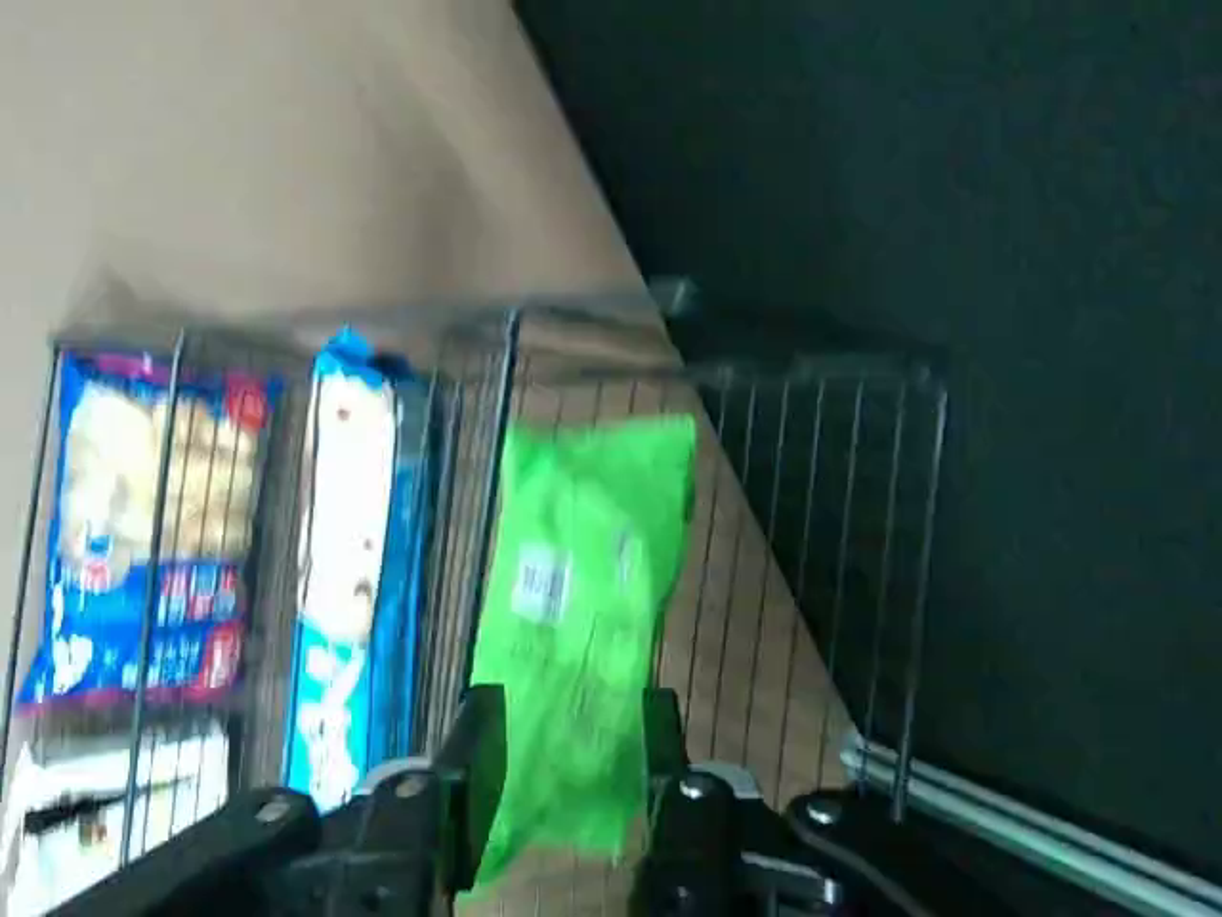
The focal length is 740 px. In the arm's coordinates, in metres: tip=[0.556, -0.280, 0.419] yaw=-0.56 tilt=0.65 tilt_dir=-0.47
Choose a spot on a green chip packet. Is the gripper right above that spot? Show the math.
Green chip packet: pixel (583, 671)
Going straight down, the gripper lands at: (481, 667)
Error right in the picture ≈ 0.015 m
Error up in the picture ≈ 0.002 m
Picture right, in the arm's axes = (cos(yaw), sin(yaw)) = (cos(-0.56), sin(-0.56)) = (0.847, -0.531)
Picture up, in the arm's axes = (-sin(yaw), cos(yaw)) = (0.531, 0.847)
Move = error right * picture right + error up * picture up = 0.015 * (0.847, -0.531) + 0.002 * (0.531, 0.847) = (0.014, -0.006) m
Target = tip + move = (0.556, -0.280) + (0.014, -0.006) = (0.570, -0.286) m
Length of the move = sqrt(0.014^2 + (-0.006)^2) = 0.015 m
Lined up (within 0.02 m)? 0.015 < 0.02, so yes
